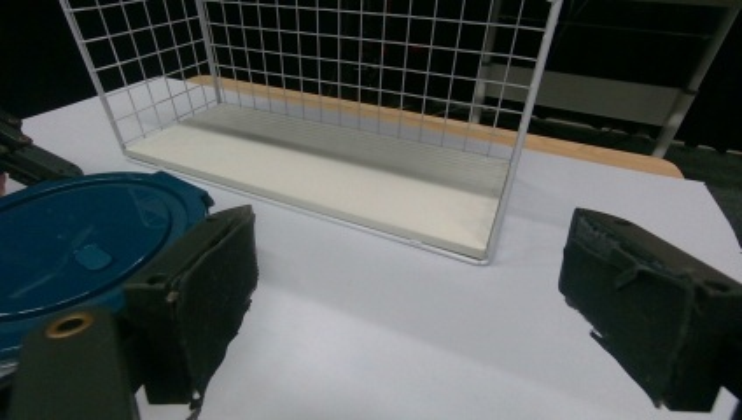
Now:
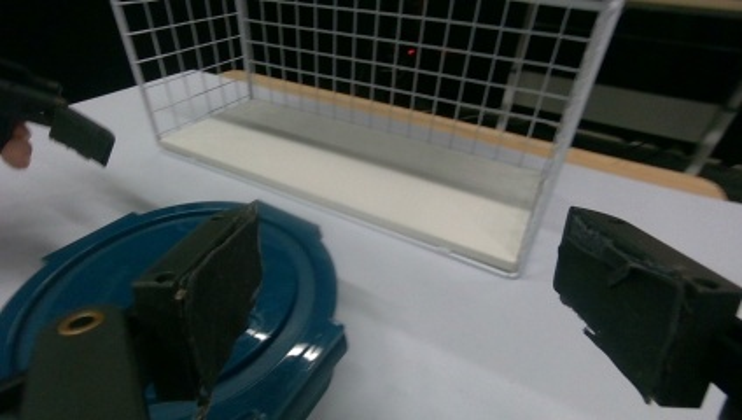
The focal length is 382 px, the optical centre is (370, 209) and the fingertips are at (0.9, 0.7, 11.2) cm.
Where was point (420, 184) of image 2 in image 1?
[391, 179]
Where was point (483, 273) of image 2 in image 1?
[454, 262]
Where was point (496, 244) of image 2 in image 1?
[466, 233]
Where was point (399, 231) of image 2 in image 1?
[371, 226]
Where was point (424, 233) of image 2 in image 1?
[395, 227]
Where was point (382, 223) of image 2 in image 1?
[353, 219]
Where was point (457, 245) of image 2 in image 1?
[428, 237]
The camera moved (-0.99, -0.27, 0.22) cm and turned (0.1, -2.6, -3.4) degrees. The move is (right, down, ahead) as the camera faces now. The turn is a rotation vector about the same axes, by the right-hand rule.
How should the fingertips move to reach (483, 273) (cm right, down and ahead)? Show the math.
Same point in image 1: (454, 262)
Lens distortion: small
Without the rotation = (454, 262) rotated by (-0.1, 2.6, 3.4) degrees = (469, 269)
Parallax in x = 469 - 483 = -14 px
Pixels from centre = 469 - 370 = 99 px
Depth = (focal length * move right - pixels from centre * move ahead) / parallax = (382 * (-0.99) - 99 * 0.22) / (-14) = (-378.18 - 21.78) / (-14) = -399.96 / (-14) = 28.6 cm
Right of the camera = (x - centre x) * depth / focal length = (483 - 370) * 28.6 / 382 = 8.5 cm
Down from the camera = (y - centre y) * depth / focal length = (273 - 209) * 28.6 / 382 = 4.8 cm
Offset = (right, down, depth) - fingertips = (8.5, 4.8, 28.6) - (0.9, 0.7, 11.2) = (7.6, 4.1, 17.4) cm
Would closing now pinch that exact spot? no
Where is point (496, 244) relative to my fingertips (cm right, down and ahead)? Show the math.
Same point in image 1: (466, 233)
Lens distortion: small
Without the rotation = (466, 233) rotated by (-0.1, 2.6, 3.4) degrees = (483, 240)
Parallax in x = 483 - 496 = -13 px
Pixels from centre = 483 - 370 = 113 px
Depth = (focal length * move right - pixels from centre * move ahead) / parallax = (382 * (-0.99) - 113 * 0.22) / (-13) = (-378.18 - 24.86) / (-13) = -403.04 / (-13) = 31.0 cm
Right of the camera = (x - centre x) * depth / focal length = (496 - 370) * 31.0 / 382 = 10.2 cm
Down from the camera = (y - centre y) * depth / focal length = (244 - 209) * 31.0 / 382 = 2.8 cm
Offset = (right, down, depth) - fingertips = (10.2, 2.8, 31.0) - (0.9, 0.7, 11.2) = (9.3, 2.1, 19.8) cm
Would closing now pinch that exact spot? no
